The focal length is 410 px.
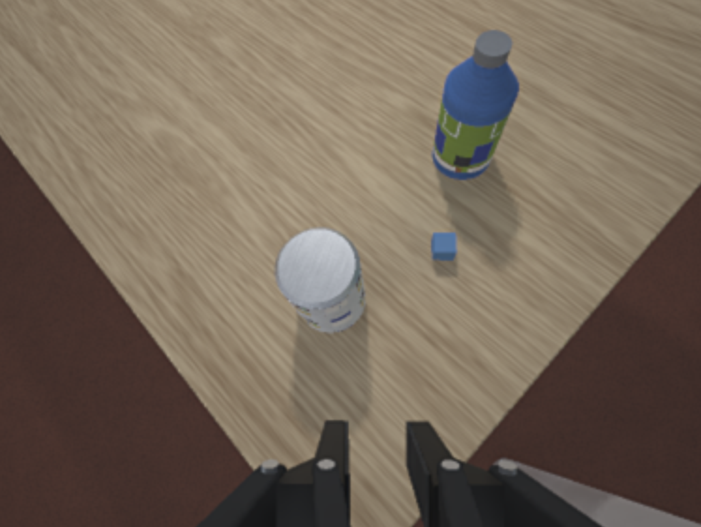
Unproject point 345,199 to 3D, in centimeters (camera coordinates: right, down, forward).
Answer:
(-0.7, -7.7, 48.7)

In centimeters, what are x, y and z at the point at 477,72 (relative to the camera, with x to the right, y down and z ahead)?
(11.2, -17.0, 36.1)

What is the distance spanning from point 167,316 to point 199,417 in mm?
938

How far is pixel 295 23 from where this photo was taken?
1.966 feet

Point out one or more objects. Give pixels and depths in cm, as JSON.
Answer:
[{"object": "cube", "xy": [443, 246], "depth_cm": 43.1}, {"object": "can", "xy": [321, 278], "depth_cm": 33.7}, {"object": "bottle", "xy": [475, 107], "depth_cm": 37.7}]

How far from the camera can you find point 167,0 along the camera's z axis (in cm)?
64.2

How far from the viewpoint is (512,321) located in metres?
0.422

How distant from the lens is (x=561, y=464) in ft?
3.744

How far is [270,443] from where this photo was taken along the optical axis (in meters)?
0.398

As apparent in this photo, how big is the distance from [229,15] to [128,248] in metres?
0.400

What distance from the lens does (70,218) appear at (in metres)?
0.508

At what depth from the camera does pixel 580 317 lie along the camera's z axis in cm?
41.9

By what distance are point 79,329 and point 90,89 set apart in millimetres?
1085

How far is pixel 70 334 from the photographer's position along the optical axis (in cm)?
137.7
